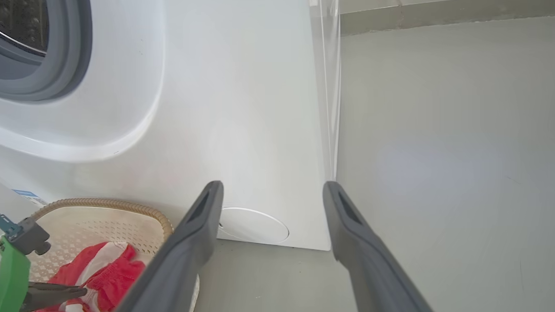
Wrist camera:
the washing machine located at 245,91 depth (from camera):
16 centimetres
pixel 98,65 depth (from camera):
19 centimetres
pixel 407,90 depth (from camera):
56 centimetres
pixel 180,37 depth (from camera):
14 centimetres
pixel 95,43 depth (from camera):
18 centimetres
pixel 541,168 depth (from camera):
38 centimetres
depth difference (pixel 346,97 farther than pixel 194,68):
43 centimetres
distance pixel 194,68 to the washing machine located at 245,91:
4 centimetres
